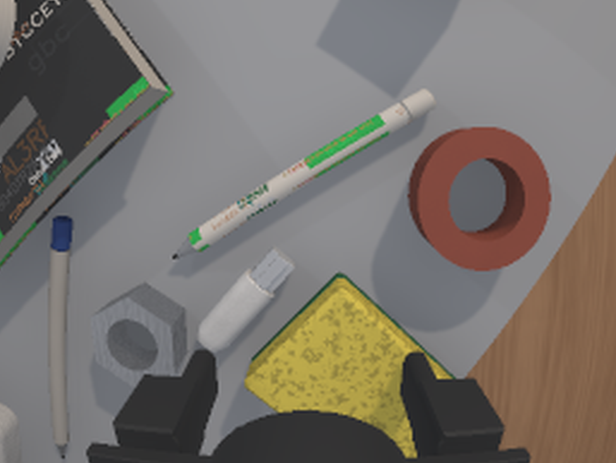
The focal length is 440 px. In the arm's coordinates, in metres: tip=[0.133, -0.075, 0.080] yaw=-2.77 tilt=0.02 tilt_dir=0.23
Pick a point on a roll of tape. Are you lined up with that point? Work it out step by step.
Roll of tape: at (516, 207)
Where the gripper would land: (309, 373)
Error right in the image: about 0.082 m
Error up in the image: about 0.067 m
Image right, in the arm's axes = (cos(yaw), sin(yaw)) = (cos(-2.77), sin(-2.77)) = (-0.932, -0.363)
Image up, in the arm's axes = (-sin(yaw), cos(yaw)) = (0.363, -0.932)
Move = error right * image right + error up * image up = 0.082 * (-0.932, -0.363) + 0.067 * (0.363, -0.932) = (-0.052, -0.092) m
New position = tip + move = (0.133, -0.075) + (-0.052, -0.092) = (0.081, -0.167) m
Distance to move = sqrt((-0.052)^2 + (-0.092)^2) = 0.106 m
Lined up (within 0.02 m)? 0.106 >= 0.02, so no
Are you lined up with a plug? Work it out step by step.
Plug: at (245, 301)
Where the gripper would land: (309, 373)
Error right in the image: about -0.027 m
Error up in the image: about 0.025 m
Image right, in the arm's axes = (cos(yaw), sin(yaw)) = (cos(-2.77), sin(-2.77)) = (-0.932, -0.363)
Image up, in the arm's axes = (-sin(yaw), cos(yaw)) = (0.363, -0.932)
Move = error right * image right + error up * image up = -0.027 * (-0.932, -0.363) + 0.025 * (0.363, -0.932) = (0.034, -0.013) m
New position = tip + move = (0.133, -0.075) + (0.034, -0.013) = (0.167, -0.088) m
Distance to move = sqrt(0.034^2 + (-0.013)^2) = 0.036 m
Lined up (within 0.02 m)? 0.036 >= 0.02, so no
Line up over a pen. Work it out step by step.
Pen: at (308, 171)
Where the gripper would land: (309, 373)
Error right in the image: about -0.002 m
Error up in the image: about 0.078 m
Image right, in the arm's axes = (cos(yaw), sin(yaw)) = (cos(-2.77), sin(-2.77)) = (-0.932, -0.363)
Image up, in the arm's axes = (-sin(yaw), cos(yaw)) = (0.363, -0.932)
Move = error right * image right + error up * image up = -0.002 * (-0.932, -0.363) + 0.078 * (0.363, -0.932) = (0.030, -0.072) m
New position = tip + move = (0.133, -0.075) + (0.030, -0.072) = (0.163, -0.147) m
Distance to move = sqrt(0.030^2 + (-0.072)^2) = 0.078 m
Lined up before moving (within 0.02 m)? 0.078 >= 0.02, so no
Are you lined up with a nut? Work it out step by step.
Nut: at (125, 349)
Where the gripper would land: (309, 373)
Error right in the image: about -0.086 m
Error up in the image: about -0.001 m
Image right, in the arm's axes = (cos(yaw), sin(yaw)) = (cos(-2.77), sin(-2.77)) = (-0.932, -0.363)
Image up, in the arm's axes = (-sin(yaw), cos(yaw)) = (0.363, -0.932)
Move = error right * image right + error up * image up = -0.086 * (-0.932, -0.363) + (-0.001) * (0.363, -0.932) = (0.080, 0.032) m
New position = tip + move = (0.133, -0.075) + (0.080, 0.032) = (0.213, -0.043) m
Distance to move = sqrt(0.080^2 + 0.032^2) = 0.086 m
Lined up (within 0.02 m)? 0.086 >= 0.02, so no
